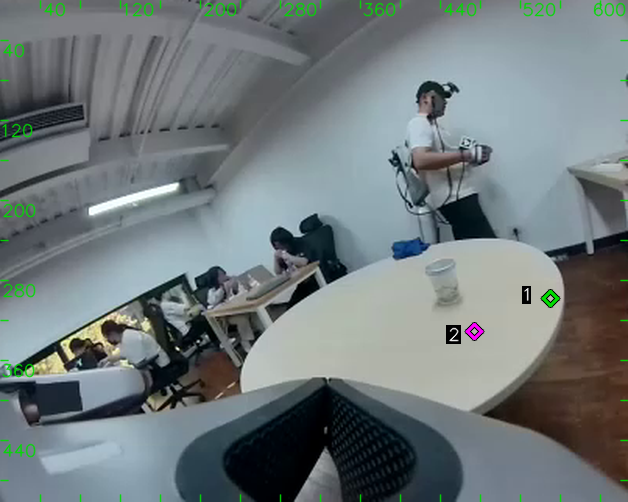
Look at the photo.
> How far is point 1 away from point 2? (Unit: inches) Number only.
5.9
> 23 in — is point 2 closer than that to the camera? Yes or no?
Yes.
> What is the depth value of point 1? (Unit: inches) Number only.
11.1
